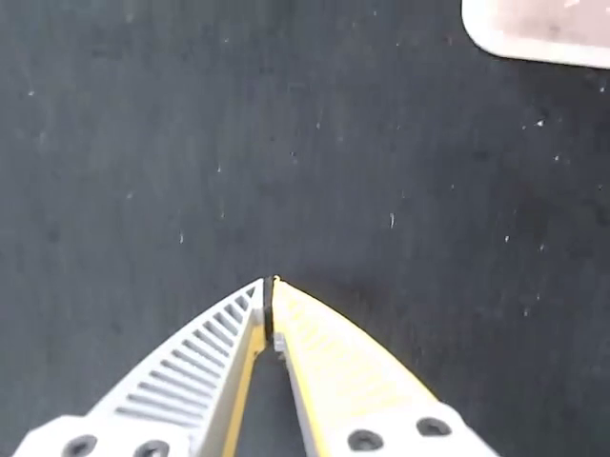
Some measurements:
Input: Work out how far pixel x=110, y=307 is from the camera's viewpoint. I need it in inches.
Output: 5.3 inches
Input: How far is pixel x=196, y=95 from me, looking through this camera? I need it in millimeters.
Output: 152 millimeters
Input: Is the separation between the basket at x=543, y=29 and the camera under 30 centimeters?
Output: yep
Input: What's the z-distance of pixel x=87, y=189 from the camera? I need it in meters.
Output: 0.143 meters
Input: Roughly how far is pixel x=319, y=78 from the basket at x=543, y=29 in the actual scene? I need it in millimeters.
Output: 88 millimeters
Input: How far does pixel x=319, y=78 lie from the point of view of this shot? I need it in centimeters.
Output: 15.6 centimeters
